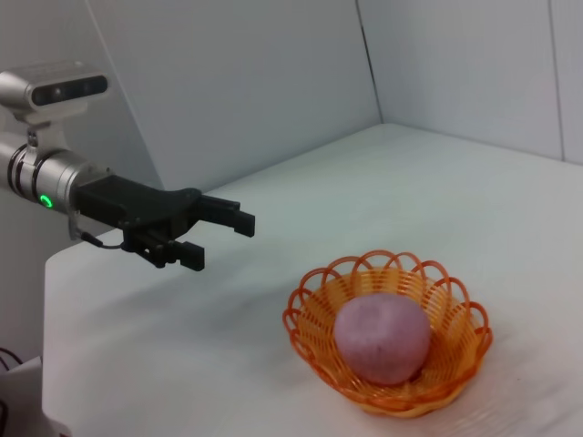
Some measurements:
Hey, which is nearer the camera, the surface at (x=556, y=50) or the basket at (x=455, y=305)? The basket at (x=455, y=305), it seems.
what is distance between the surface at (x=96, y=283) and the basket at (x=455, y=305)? 462 millimetres or so.
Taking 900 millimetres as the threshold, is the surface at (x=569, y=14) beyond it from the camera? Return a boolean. False
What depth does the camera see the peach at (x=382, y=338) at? I'd say 356 millimetres.
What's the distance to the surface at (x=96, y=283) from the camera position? Roughly 683 millimetres.
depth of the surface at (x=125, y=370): I'd say 488 millimetres.
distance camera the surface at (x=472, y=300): Estimated at 441 millimetres.
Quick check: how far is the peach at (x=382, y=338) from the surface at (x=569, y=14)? ~398 millimetres
